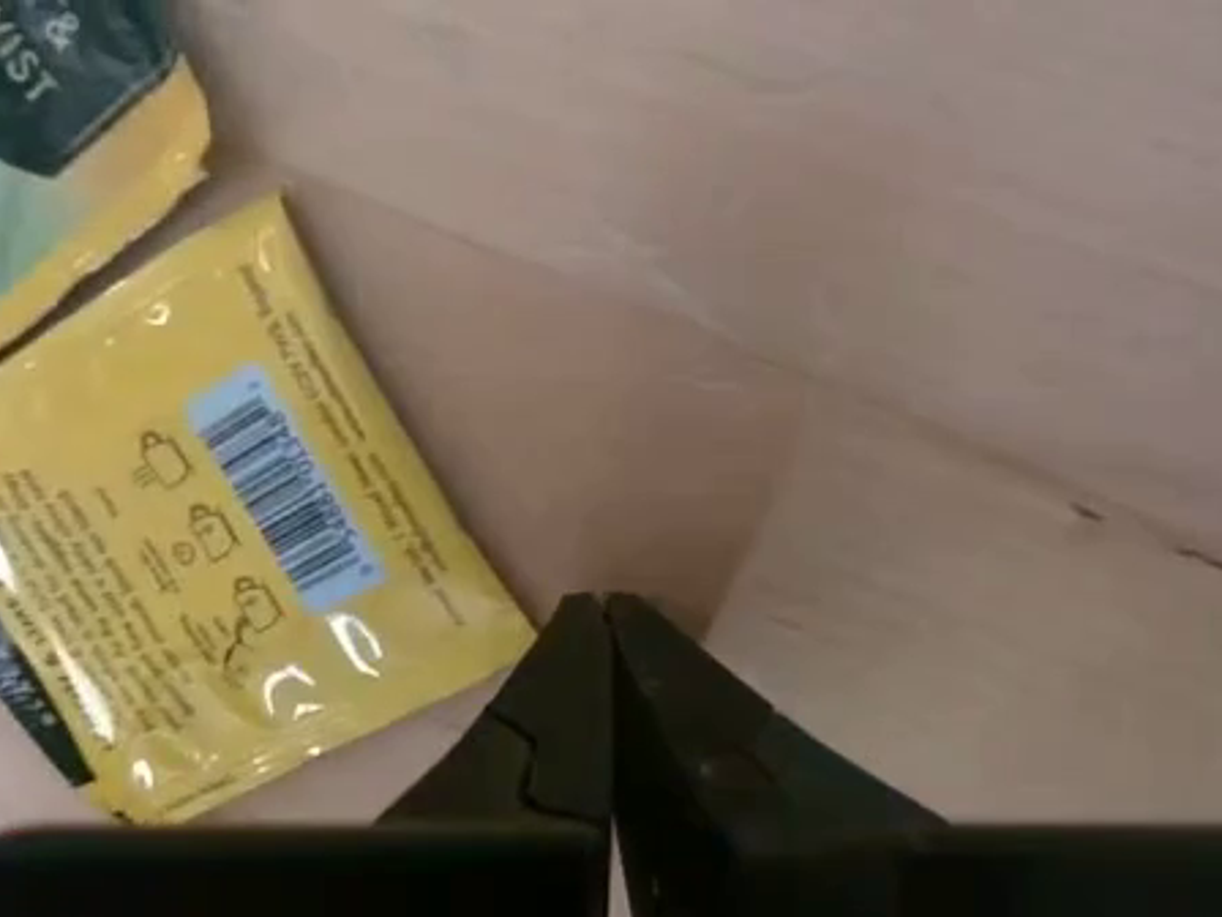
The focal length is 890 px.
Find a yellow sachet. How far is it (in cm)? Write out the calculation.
Pixel: (189, 555)
Opposite edges: (58, 325), (310, 753)
Span in the image = √((310 - 58)² + (753 - 325)²) = 497 px
Actual span ≈ 6.4 cm
Distance from the camera = focal length × actual span / span in the image = 890 × 6.4 / 497 = 11.5 cm
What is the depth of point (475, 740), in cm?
6.8
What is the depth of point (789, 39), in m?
0.088
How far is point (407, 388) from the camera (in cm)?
10.6
